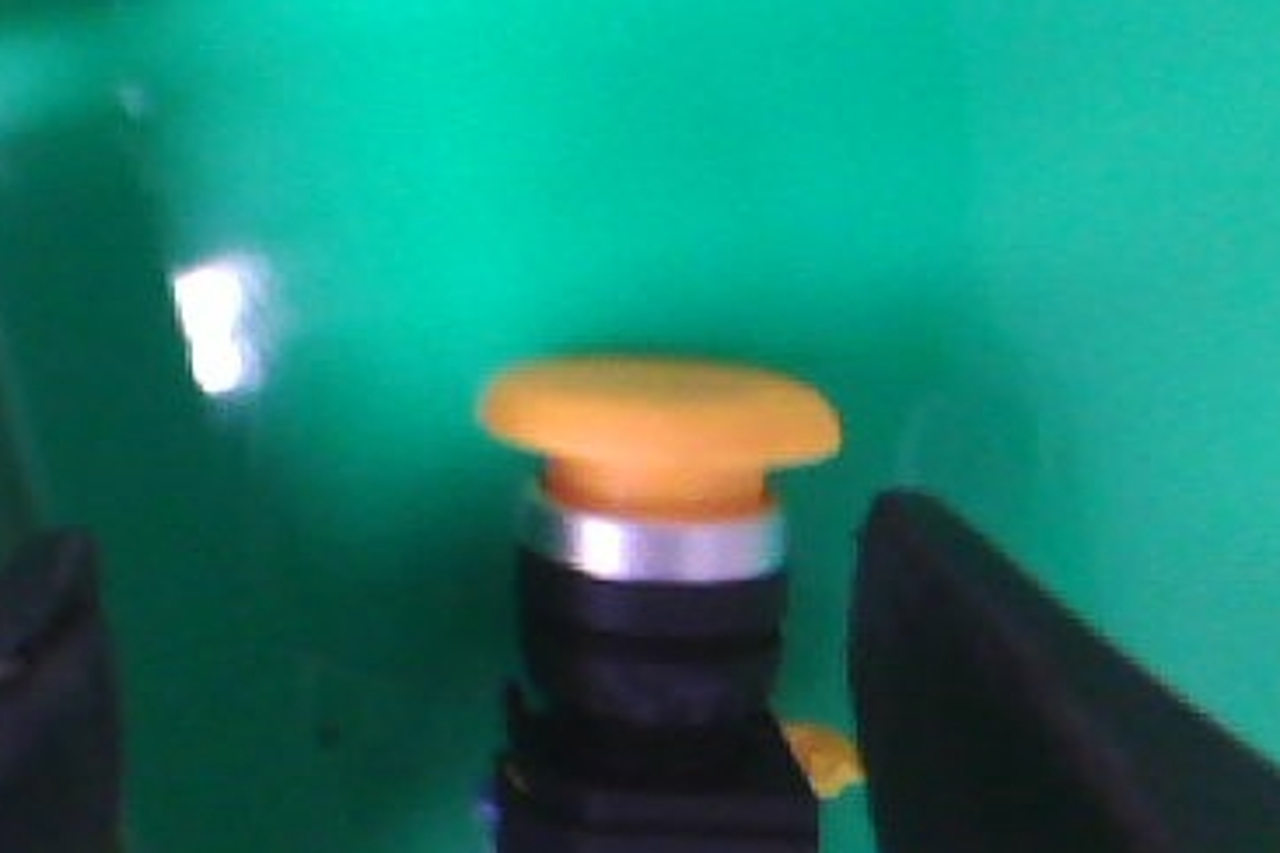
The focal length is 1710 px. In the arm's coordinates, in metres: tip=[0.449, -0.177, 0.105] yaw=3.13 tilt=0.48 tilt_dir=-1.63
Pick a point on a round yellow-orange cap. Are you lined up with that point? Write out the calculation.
Round yellow-orange cap: at (645, 435)
Going straight down, the gripper lands at: (480, 540)
Offset right in the image ≈ 0.016 m
Offset up in the image ≈ 0.012 m
Image right, in the arm's axes = (cos(yaw), sin(yaw)) = (cos(3.13), sin(3.13)) = (-1.000, 0.012)
Image up, in the arm's axes = (-sin(yaw), cos(yaw)) = (-0.012, -1.000)
Move = offset right · image right + offset up · image up = 0.016 · (-1.000, 0.012) + 0.012 · (-0.012, -1.000) = (-0.016, -0.012) m
Goal = tip + move = (0.449, -0.177) + (-0.016, -0.012) = (0.433, -0.189) m
Length of the move = √((-0.016)² + (-0.012)²) = 0.02000 m
Lined up (within 0.02 m)? 0.02000 ≥ 0.02, so no
